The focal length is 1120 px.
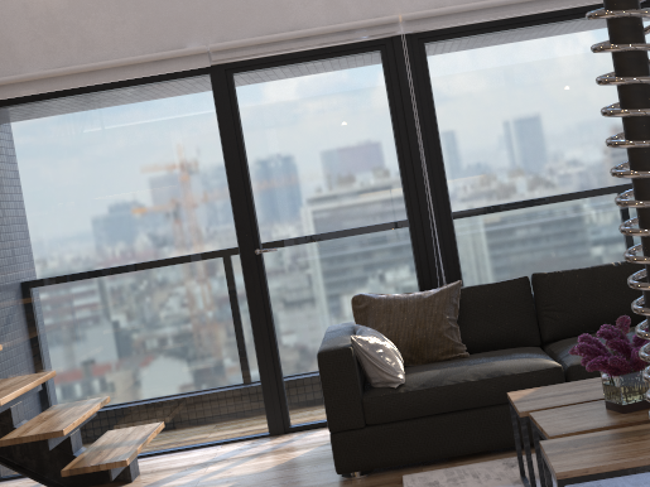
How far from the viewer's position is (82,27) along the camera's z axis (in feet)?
20.0

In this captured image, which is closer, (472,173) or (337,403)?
(337,403)

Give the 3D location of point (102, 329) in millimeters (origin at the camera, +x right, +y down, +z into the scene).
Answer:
(-1206, 470, 6230)

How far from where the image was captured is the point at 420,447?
487cm

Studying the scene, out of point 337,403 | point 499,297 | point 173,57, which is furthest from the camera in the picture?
point 173,57

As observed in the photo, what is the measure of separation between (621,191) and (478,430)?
74.9 inches

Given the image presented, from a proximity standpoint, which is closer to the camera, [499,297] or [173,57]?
[499,297]

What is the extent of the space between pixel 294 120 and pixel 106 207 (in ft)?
3.70

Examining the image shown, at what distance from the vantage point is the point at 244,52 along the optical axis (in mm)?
6046

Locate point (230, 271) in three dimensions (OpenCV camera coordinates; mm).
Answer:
(-513, 154, 6180)

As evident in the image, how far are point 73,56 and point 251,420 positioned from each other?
7.21 ft

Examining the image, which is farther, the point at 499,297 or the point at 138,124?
the point at 138,124

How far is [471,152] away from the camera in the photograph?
6099 mm

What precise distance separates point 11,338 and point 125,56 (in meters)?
1.66

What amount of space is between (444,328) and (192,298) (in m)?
1.54

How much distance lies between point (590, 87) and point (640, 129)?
592 cm

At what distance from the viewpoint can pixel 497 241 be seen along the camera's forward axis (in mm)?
6114

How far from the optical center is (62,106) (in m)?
6.19

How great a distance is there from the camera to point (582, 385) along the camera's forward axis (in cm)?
427

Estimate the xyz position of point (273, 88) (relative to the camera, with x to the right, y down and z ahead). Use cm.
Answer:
(-28, -85, 614)

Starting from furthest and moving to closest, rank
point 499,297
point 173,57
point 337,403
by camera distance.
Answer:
point 173,57 > point 499,297 > point 337,403

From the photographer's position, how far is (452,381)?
4.88 meters

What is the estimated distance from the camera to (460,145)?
610 cm
